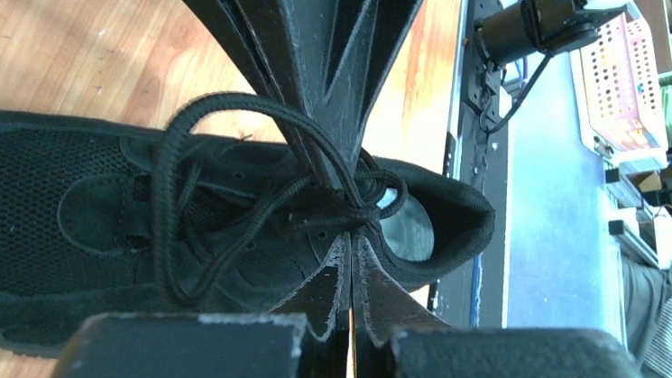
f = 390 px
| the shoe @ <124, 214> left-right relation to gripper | Left |
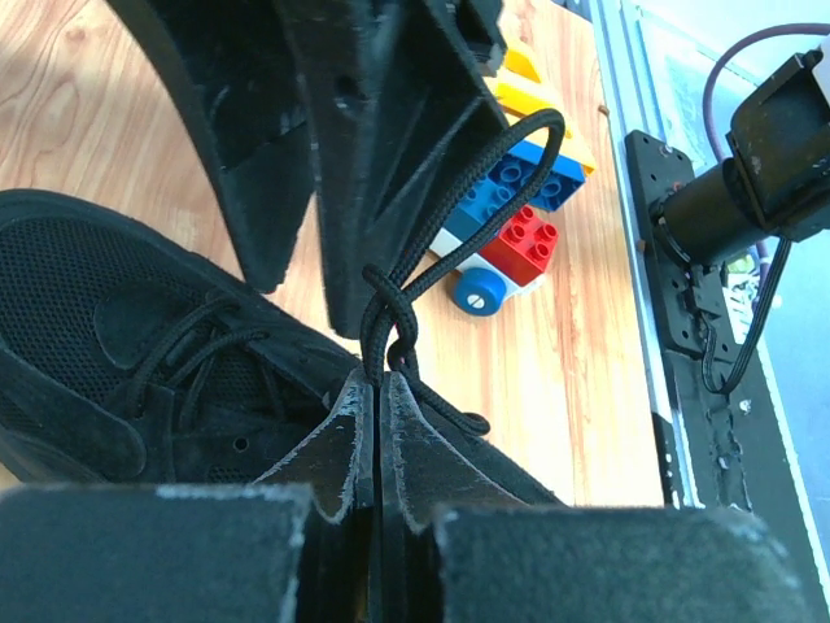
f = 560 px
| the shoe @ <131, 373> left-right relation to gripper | Left |
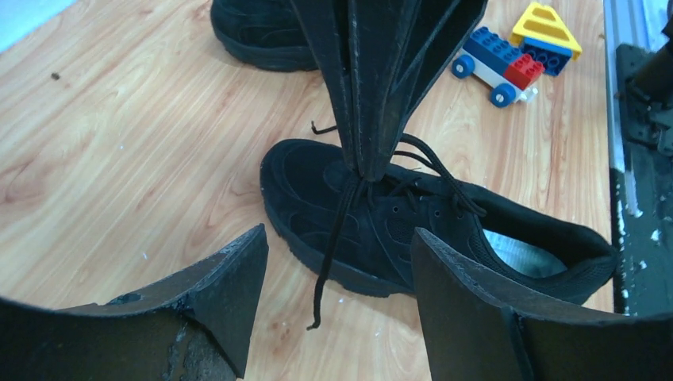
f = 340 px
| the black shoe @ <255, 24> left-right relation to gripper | Left |
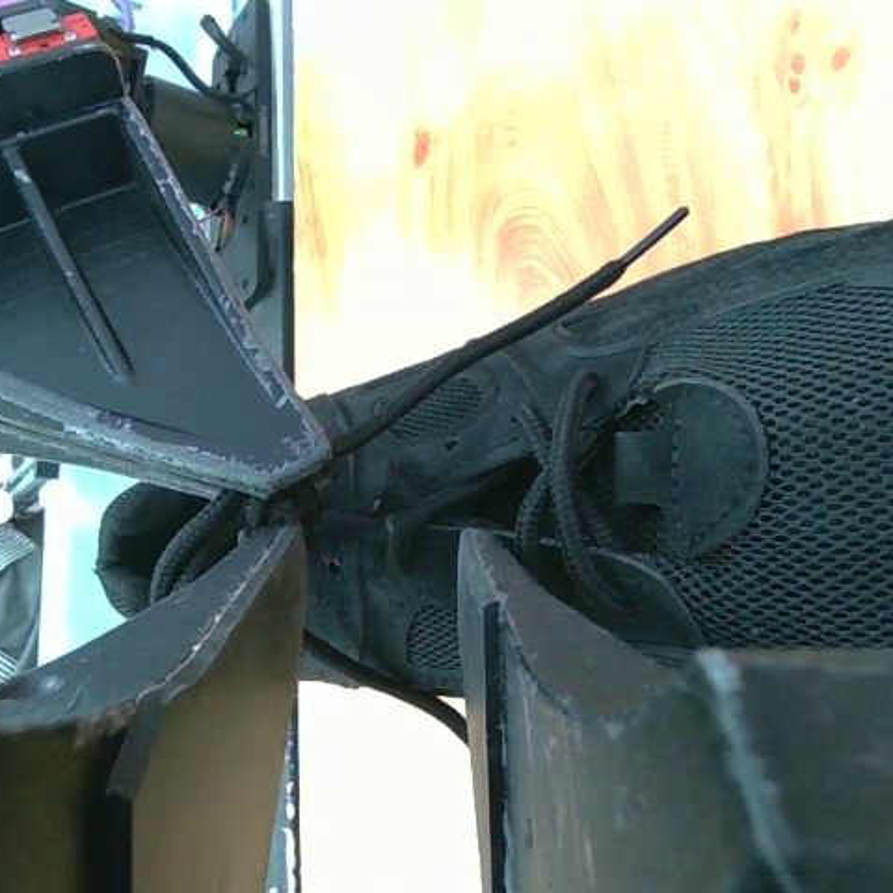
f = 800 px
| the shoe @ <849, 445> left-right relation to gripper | Right |
